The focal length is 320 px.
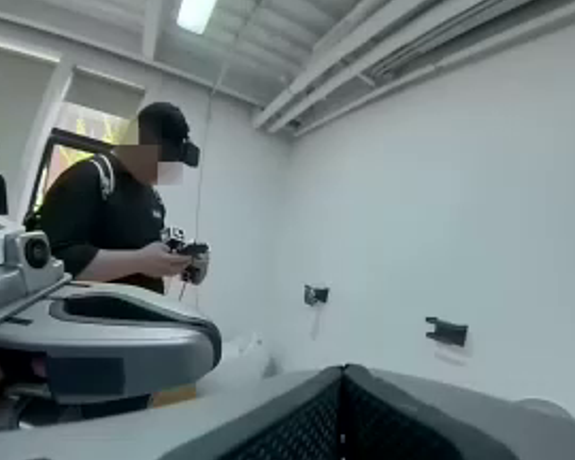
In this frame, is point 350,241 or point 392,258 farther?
point 350,241

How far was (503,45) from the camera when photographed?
1.19m

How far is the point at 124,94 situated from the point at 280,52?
1471 millimetres

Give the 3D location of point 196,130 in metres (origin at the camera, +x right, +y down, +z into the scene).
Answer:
(-0.847, -0.894, 2.885)

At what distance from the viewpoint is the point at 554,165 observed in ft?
3.08

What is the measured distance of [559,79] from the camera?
36.88 inches

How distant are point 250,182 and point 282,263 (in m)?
0.83

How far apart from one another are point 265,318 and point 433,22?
2683 millimetres

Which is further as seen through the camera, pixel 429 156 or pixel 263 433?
pixel 429 156

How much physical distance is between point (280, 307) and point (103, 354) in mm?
2710

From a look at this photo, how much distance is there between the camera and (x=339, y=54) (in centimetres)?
172.2

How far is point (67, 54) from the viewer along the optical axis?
242.7 cm

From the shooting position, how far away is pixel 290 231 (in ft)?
9.44

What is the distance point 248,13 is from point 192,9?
1.647 feet

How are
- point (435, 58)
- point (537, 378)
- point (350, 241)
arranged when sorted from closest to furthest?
point (537, 378)
point (435, 58)
point (350, 241)

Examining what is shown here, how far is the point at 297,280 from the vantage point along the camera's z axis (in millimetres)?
2577

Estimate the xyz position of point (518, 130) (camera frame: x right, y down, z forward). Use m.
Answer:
(0.967, -0.418, 1.099)

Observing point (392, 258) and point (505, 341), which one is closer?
point (505, 341)

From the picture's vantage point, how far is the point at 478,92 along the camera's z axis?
131.4 cm

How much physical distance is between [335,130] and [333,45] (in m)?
0.76

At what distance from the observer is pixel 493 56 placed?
1.25m

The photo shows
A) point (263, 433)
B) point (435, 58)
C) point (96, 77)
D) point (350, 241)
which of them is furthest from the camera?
point (96, 77)

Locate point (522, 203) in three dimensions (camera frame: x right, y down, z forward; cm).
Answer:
(91.6, -9.5, 104.7)
